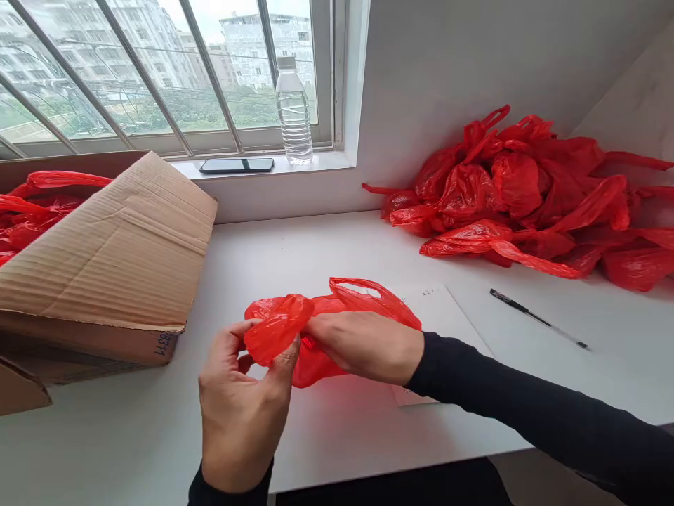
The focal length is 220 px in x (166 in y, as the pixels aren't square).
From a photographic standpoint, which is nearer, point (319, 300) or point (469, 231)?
point (319, 300)

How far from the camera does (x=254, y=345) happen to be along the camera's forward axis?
0.164m

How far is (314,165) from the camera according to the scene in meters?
0.533

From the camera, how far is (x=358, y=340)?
0.192 metres

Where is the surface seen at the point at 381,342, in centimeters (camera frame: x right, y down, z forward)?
(3.7, 10.0, 19.0)

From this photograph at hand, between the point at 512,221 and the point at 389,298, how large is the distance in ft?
1.282

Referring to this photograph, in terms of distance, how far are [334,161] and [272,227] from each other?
0.291 m

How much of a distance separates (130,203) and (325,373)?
0.359 metres

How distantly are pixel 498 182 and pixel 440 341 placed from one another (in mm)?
409

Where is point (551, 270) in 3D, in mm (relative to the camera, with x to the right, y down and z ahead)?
(278, 29, 303)

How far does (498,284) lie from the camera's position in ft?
1.454

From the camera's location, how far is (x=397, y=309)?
0.260 metres

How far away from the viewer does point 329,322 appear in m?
0.211

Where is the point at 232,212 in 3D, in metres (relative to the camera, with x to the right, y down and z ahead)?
(-0.306, -0.159, 0.634)

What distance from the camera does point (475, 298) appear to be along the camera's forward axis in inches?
16.40

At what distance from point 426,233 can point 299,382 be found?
0.473 m

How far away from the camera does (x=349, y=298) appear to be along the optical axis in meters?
0.285

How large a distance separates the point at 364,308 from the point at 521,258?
24.9cm

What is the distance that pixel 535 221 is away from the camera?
448mm
